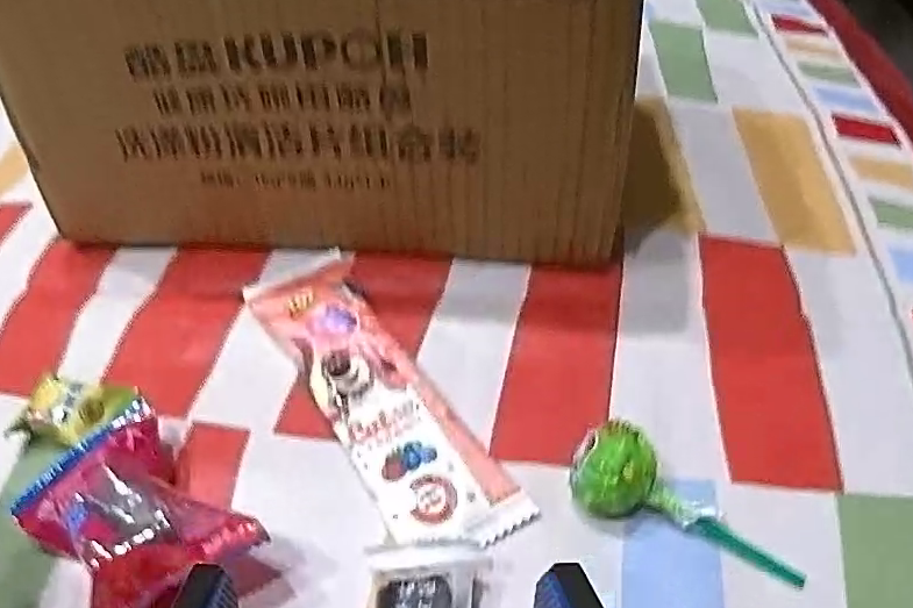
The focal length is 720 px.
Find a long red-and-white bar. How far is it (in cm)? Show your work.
Position in the image: (385, 416)
Edge pixels: (341, 447), (428, 377)
Apparent span = √((428 − 341)² + (447 − 377)²) = 112 px
Actual span ≈ 3.5 cm
Distance = focal length × actual span / apparent span = 720 × 3.5 / 112 = 22.5 cm
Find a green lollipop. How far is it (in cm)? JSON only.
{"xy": [623, 474], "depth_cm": 18.3}
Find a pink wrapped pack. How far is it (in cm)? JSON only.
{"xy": [130, 515], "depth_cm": 18.0}
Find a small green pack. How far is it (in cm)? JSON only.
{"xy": [72, 405], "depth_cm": 22.7}
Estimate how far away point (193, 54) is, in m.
0.21
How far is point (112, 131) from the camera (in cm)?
24.1
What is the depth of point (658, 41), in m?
0.38
